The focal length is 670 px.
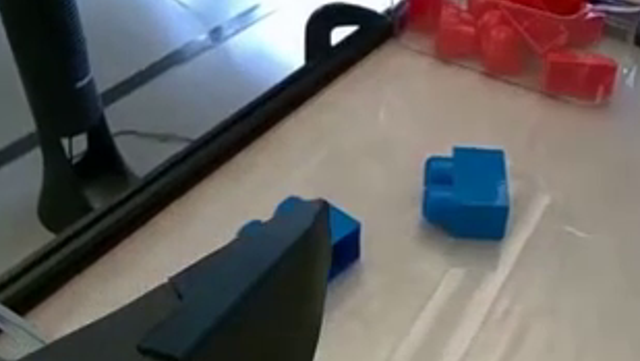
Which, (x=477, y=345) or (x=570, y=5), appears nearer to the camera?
(x=477, y=345)

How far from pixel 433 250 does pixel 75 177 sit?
135.4 centimetres

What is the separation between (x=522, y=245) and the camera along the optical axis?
46.0 centimetres

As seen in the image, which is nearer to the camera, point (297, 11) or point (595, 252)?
point (595, 252)

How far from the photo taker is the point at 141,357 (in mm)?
64

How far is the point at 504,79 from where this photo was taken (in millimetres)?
618

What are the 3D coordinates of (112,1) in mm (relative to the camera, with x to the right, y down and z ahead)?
(-790, -698, 2669)

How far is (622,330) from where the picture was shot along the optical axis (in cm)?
40.1

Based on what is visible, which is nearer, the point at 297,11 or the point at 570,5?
the point at 570,5

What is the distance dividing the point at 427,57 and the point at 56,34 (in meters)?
1.034

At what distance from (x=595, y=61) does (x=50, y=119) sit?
130.7 centimetres

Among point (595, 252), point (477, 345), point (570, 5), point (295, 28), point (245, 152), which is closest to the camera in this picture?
point (477, 345)

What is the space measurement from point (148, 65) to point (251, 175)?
1899 millimetres

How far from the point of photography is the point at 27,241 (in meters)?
1.714

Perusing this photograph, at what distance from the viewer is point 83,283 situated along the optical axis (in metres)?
0.453

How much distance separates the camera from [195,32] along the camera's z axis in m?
2.476

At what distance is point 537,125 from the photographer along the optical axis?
565 mm

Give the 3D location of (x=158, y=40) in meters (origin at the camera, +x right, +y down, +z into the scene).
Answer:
(-0.562, -0.500, 2.438)

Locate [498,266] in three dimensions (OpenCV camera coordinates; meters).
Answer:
(0.121, 0.058, 0.446)

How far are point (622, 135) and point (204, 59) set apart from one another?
1.936 metres

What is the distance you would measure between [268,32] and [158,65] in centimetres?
41.2

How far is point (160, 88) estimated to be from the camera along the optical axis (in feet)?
7.212

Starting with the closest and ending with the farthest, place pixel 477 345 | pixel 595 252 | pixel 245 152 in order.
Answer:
pixel 477 345 → pixel 595 252 → pixel 245 152
